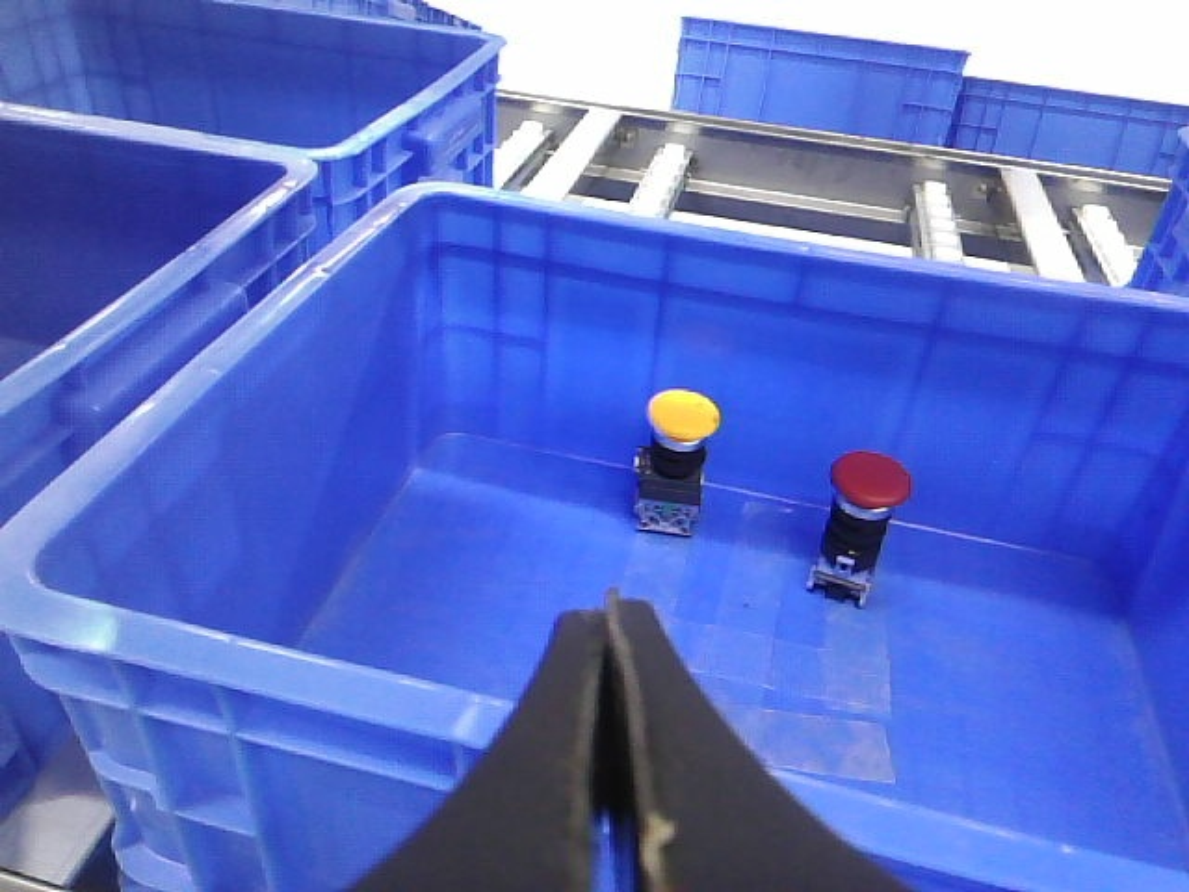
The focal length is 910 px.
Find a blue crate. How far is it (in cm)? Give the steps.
Position in the image: (823, 82)
Endpoints: (679, 63), (955, 99)
Span in pixels = √((955 − 679)² + (99 − 63)²) = 278 px
True span ≈ 33.7 cm
Depth = focal length × true span ÷ span in pixels = 910 × 33.7 ÷ 278 = 110.3 cm
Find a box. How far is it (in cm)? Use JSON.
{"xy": [290, 593], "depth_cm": 39.7}
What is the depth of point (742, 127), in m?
0.978
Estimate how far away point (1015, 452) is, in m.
0.464
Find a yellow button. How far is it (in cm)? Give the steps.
Position in the image: (682, 417)
Endpoints: (649, 415), (719, 415)
Span in pixels = 719 − 649 = 70 px
True span ≈ 3.6 cm
Depth = focal length × true span ÷ span in pixels = 910 × 3.6 ÷ 70 = 46.8 cm
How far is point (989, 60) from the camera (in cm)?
123.1
